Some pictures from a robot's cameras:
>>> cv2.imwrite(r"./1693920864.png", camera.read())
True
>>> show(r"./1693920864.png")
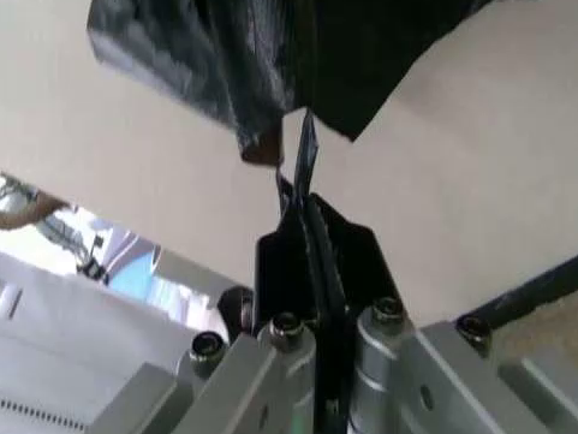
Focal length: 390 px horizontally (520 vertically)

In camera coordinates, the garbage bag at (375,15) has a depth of 30 centimetres.
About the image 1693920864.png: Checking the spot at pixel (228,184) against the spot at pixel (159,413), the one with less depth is the spot at pixel (159,413).
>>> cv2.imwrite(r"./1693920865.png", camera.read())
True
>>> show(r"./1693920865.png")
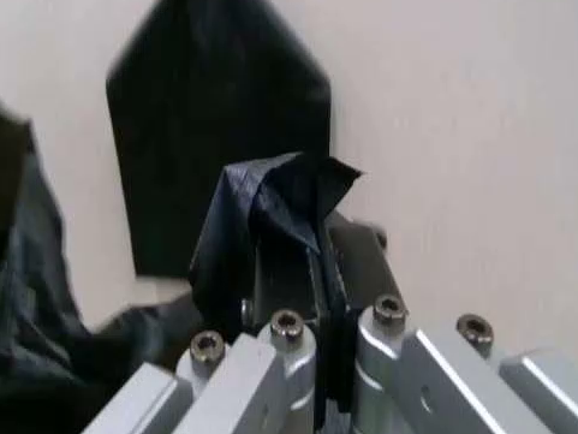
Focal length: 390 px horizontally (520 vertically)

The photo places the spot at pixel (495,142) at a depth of 46 centimetres.
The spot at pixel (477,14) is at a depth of 43 centimetres.
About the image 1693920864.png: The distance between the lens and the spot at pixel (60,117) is 45 centimetres.
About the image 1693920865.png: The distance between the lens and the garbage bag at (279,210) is 12 centimetres.
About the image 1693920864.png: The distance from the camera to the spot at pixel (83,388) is 99 centimetres.
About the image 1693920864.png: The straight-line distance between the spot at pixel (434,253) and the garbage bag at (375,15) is 33 centimetres.
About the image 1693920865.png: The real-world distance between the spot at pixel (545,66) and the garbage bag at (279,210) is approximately 43 centimetres.
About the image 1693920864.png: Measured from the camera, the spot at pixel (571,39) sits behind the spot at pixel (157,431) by 27 centimetres.
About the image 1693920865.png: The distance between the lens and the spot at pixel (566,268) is 48 centimetres.
